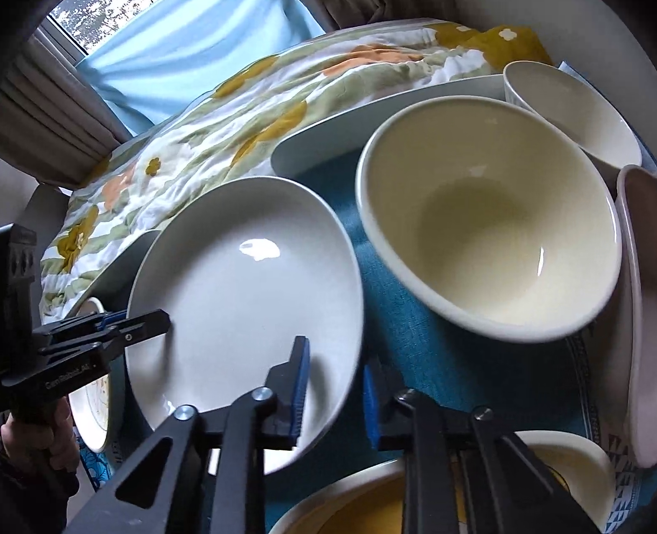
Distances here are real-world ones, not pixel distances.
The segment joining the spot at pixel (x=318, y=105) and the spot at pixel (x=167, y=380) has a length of 49 cm.
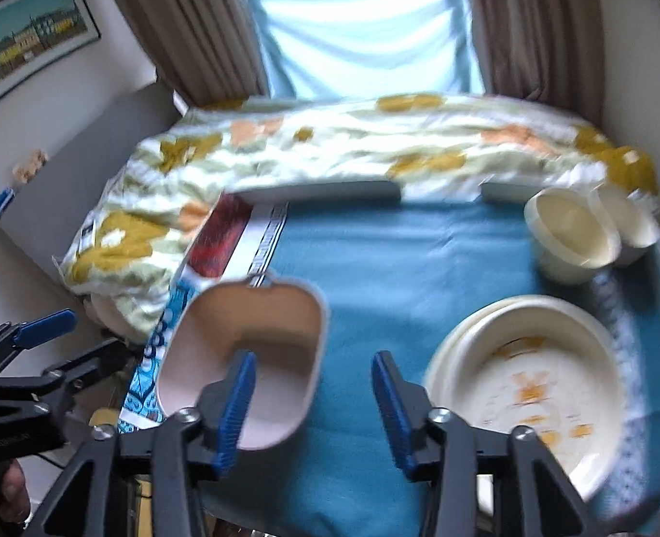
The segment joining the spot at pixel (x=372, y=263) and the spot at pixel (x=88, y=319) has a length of 108 cm.
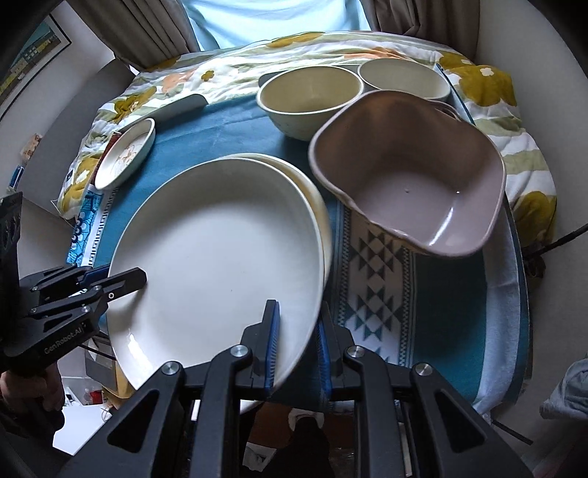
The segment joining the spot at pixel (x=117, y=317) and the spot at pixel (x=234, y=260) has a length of 10 cm.
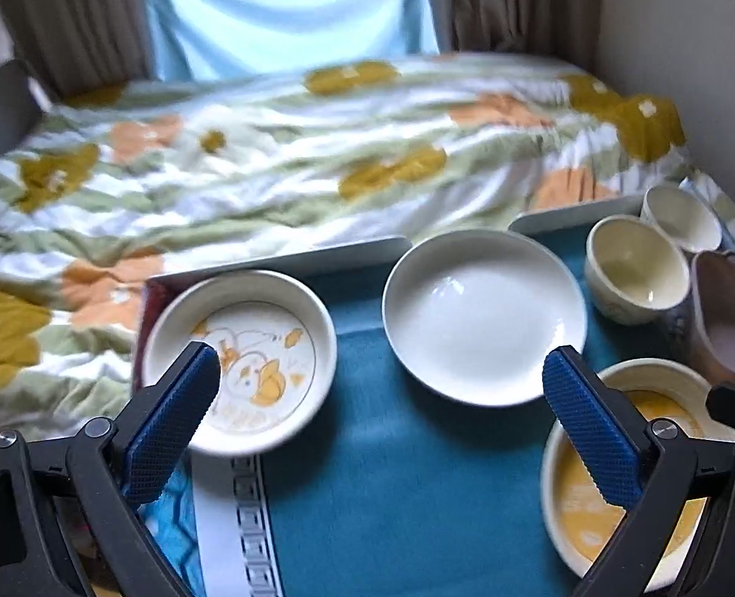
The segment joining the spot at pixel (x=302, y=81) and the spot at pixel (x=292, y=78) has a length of 6 cm.
